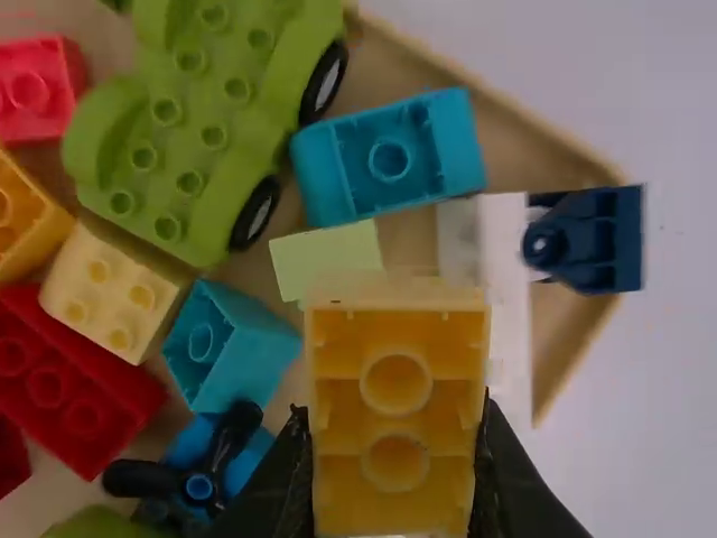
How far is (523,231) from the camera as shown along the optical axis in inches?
4.94

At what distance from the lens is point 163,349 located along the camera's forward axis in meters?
0.153

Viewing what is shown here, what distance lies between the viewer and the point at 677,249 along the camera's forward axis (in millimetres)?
166

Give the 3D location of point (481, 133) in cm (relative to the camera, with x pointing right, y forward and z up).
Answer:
(4.1, 16.0, 5.1)

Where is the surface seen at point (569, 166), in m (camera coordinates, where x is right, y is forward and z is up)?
(0.074, 0.161, 0.039)

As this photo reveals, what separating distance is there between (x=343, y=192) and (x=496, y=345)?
2.61 inches

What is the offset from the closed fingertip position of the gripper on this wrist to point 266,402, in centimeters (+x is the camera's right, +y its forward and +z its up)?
(-3.7, 6.1, -1.2)

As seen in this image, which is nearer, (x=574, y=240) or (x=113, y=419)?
(x=574, y=240)

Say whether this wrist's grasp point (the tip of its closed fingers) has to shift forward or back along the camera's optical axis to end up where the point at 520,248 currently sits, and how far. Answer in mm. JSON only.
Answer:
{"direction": "forward", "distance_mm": 30}

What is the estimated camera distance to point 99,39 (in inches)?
6.12

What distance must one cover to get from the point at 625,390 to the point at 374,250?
0.397ft

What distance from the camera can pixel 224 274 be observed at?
168 mm

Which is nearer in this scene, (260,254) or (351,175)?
(351,175)

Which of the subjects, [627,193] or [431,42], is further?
[431,42]

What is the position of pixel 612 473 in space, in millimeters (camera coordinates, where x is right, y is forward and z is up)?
(100, 178, -82)

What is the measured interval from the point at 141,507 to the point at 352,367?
13.6 centimetres

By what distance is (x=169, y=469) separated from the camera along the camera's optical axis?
0.502ft

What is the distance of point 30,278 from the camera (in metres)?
0.159

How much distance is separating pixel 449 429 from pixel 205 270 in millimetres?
123

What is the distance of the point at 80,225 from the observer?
0.148 metres

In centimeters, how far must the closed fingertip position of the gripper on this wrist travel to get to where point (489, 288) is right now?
5.4

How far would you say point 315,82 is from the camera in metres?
0.136

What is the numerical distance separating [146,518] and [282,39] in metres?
0.170

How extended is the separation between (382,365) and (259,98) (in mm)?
99

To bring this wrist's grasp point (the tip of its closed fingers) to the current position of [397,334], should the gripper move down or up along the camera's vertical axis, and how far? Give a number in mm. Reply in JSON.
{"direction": "up", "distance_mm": 24}
